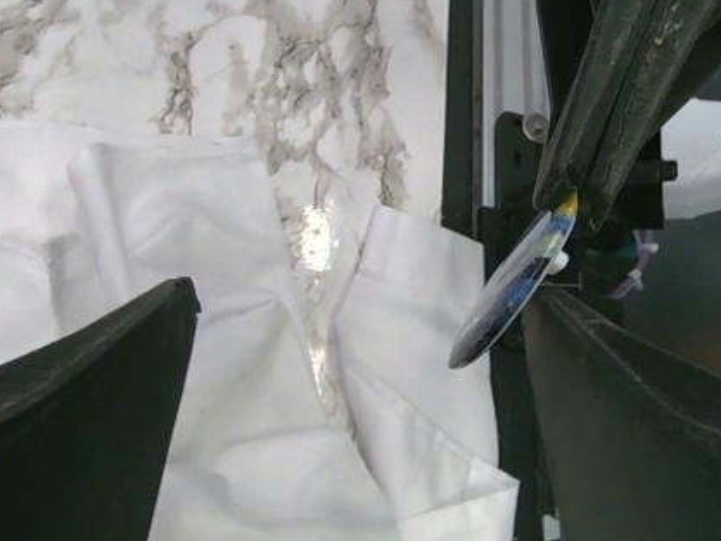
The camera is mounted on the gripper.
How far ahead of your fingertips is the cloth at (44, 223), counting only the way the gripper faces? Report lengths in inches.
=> About 6.7 in along the axis.
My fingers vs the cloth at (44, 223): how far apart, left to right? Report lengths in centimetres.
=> 19.6 cm left, roughly.
